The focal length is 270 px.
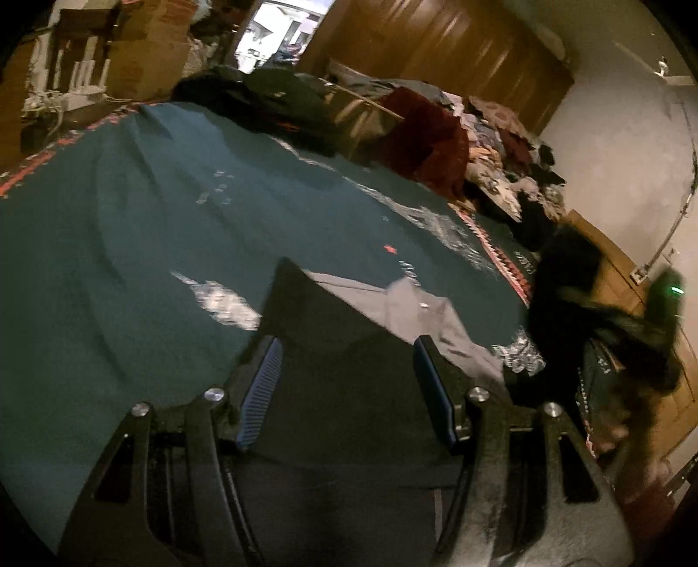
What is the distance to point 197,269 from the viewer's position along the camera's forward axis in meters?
0.246

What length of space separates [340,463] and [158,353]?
0.169m

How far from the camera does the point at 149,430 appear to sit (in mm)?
54

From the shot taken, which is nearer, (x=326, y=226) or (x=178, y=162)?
(x=178, y=162)

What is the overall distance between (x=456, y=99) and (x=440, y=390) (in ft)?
6.389

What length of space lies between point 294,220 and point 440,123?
1244mm

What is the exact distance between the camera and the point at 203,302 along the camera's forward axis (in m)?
0.224

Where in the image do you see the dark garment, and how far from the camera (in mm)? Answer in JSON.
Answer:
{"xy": [349, 393], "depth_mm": 239}

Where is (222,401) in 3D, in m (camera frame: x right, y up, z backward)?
(-0.039, -0.039, -0.072)

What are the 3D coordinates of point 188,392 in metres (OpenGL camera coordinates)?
(-0.114, -0.084, -0.160)

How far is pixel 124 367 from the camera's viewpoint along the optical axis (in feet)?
0.454

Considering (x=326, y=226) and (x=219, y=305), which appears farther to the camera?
(x=326, y=226)

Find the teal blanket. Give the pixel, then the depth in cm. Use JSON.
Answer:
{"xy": [131, 262], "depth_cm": 19.6}

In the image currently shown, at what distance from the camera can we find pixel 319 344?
10.48 inches

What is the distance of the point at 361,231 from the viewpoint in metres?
0.511

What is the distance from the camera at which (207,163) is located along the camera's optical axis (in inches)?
15.02

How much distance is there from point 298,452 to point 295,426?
0.023m

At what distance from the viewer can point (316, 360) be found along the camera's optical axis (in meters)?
0.250

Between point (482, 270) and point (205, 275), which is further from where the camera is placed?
point (482, 270)

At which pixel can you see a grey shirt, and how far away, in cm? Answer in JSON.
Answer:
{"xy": [406, 305], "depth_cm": 40.2}
